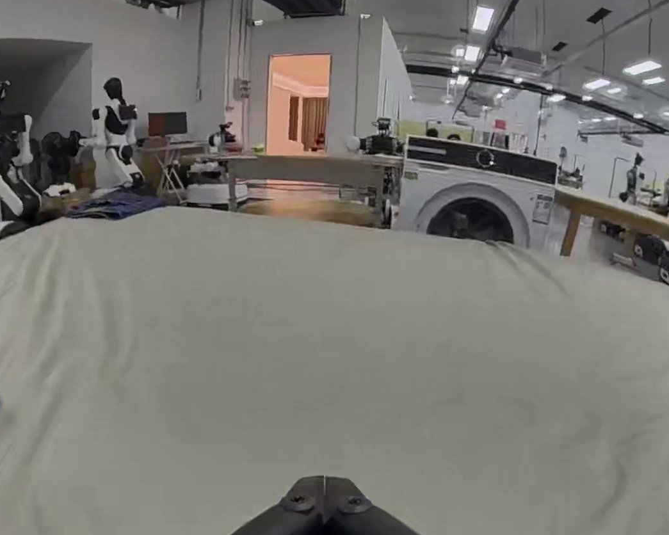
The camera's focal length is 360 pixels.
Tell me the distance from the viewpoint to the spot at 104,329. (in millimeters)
roughly 389 mm
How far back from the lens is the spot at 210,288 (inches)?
roughly 20.5 in
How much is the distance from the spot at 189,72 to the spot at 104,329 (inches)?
roughly 256.8 in
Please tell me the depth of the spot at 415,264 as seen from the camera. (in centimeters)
roughly 69.8 cm
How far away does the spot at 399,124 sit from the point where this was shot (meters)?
roughly 7.443 m
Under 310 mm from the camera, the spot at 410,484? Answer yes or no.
yes
